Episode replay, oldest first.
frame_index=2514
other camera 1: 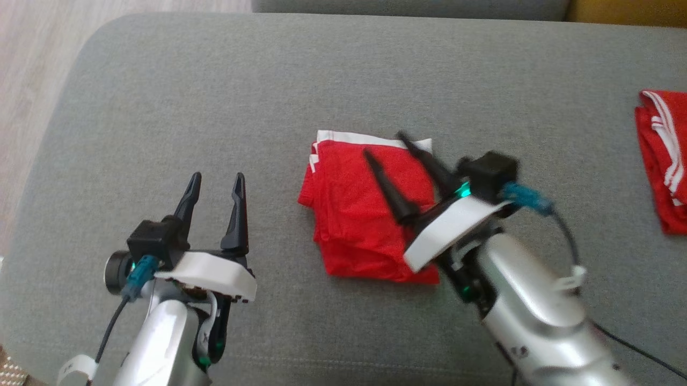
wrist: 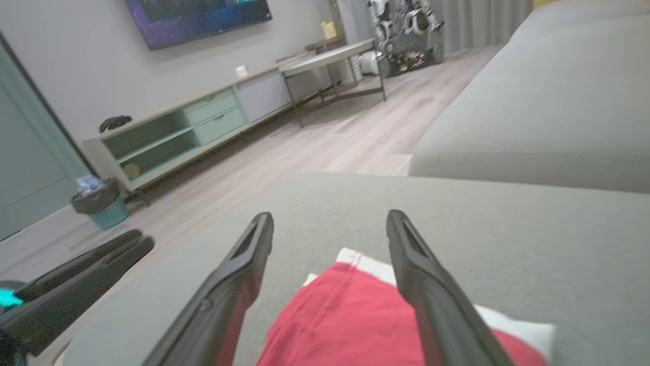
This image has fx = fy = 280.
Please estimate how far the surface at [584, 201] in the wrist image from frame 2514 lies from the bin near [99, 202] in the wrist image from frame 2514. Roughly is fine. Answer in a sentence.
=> Measured in 3D, the distance from the surface at [584, 201] in the wrist image from frame 2514 to the bin near [99, 202] in the wrist image from frame 2514 is 2155 mm.
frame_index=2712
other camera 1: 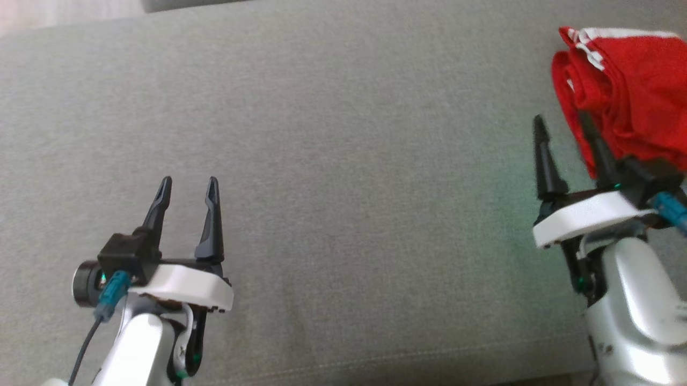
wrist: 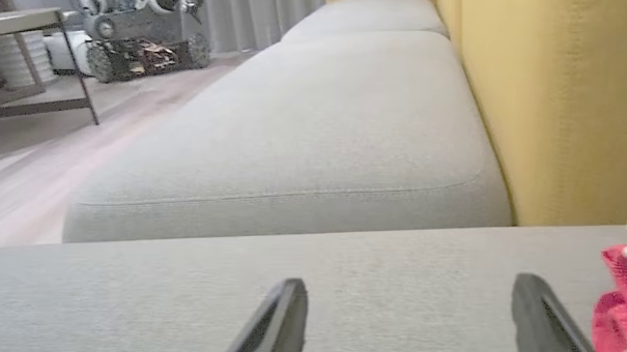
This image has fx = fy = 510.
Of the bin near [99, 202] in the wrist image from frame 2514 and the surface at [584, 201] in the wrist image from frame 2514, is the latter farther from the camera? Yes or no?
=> no
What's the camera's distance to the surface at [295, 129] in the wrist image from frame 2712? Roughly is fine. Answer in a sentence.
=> As far as I can tell, the surface at [295, 129] in the wrist image from frame 2712 is 719 mm from the camera.
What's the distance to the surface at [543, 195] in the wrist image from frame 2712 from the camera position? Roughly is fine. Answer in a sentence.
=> The estimated depth of the surface at [543, 195] in the wrist image from frame 2712 from the camera is 533 mm.
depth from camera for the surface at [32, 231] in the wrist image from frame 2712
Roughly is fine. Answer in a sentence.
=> The distance between the camera and the surface at [32, 231] in the wrist image from frame 2712 comes out to 1456 mm.
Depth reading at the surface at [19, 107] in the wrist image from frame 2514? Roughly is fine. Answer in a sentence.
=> The surface at [19, 107] in the wrist image from frame 2514 lies at roughly 1769 mm from the camera.
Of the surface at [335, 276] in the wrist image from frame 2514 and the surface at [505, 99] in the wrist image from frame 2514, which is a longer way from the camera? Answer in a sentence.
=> From the camera's viewpoint, the farther of the surface at [335, 276] in the wrist image from frame 2514 and the surface at [505, 99] in the wrist image from frame 2514 is the surface at [505, 99] in the wrist image from frame 2514.
